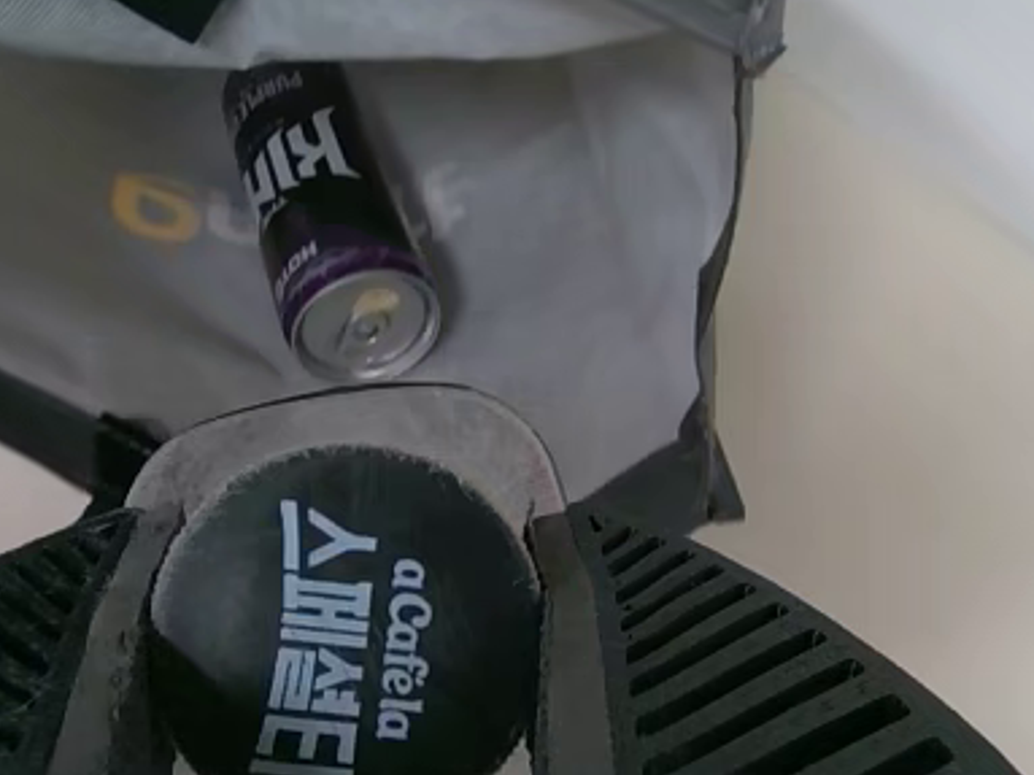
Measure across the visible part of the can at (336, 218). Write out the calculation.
Physical span: about 4.9 cm
Opposite edges: (264, 240), (393, 201)
Span in the image = sqrt((393 - 264)^2 + (240 - 201)^2) = 135 px
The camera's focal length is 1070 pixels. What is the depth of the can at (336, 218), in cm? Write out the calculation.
Depth = focal length * physical span / span in the image = 1070 * 4.9 / 135 = 38.8 cm
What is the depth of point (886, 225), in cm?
46.5
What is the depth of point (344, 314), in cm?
37.1
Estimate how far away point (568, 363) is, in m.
0.389
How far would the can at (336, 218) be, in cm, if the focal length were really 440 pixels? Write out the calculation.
Depth = focal length * physical span / span in the image = 440 * 4.9 / 135 = 16.0 cm
